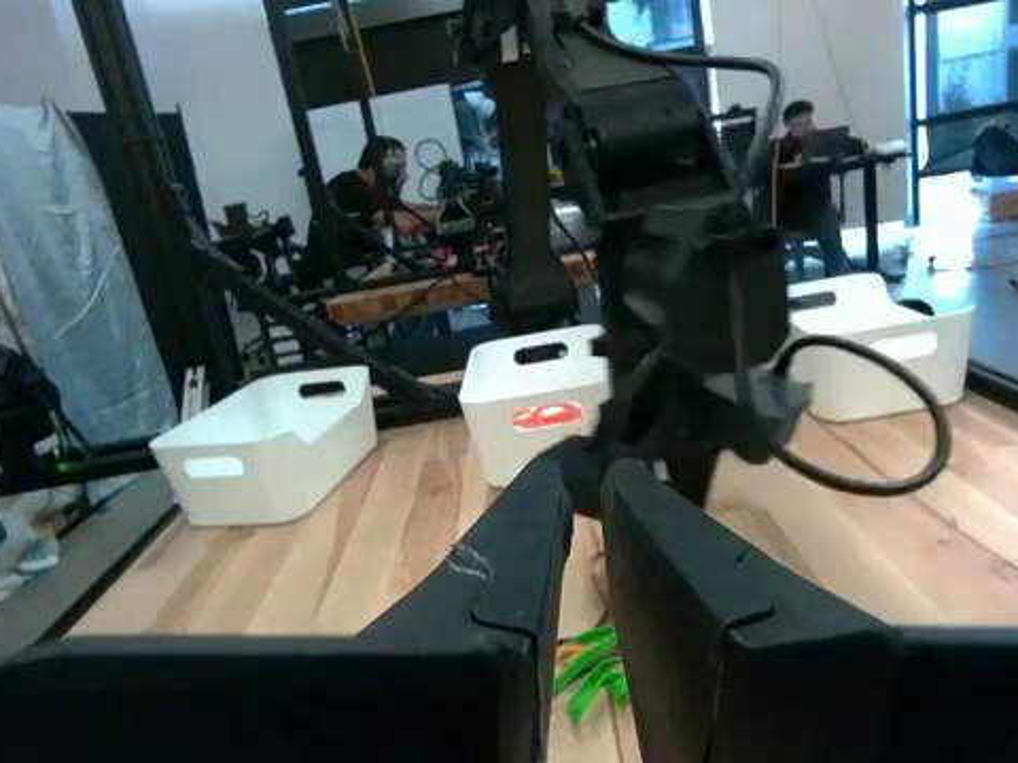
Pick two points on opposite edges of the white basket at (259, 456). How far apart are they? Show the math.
Actual size: about 19.5 cm
Edge pixels: (178, 501), (370, 400)
Size in the image = sqrt((370 - 178)^2 + (501 - 400)^2) = 217 px
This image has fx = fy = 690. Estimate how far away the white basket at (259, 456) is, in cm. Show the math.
Depth = focal length * actual size / size in the image = 690 * 19.5 / 217 = 62.0 cm
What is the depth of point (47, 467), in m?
0.69
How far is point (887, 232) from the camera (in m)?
4.01
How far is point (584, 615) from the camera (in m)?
0.40
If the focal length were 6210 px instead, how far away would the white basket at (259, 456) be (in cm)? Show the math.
Depth = focal length * actual size / size in the image = 6210 * 19.5 / 217 = 558.0 cm
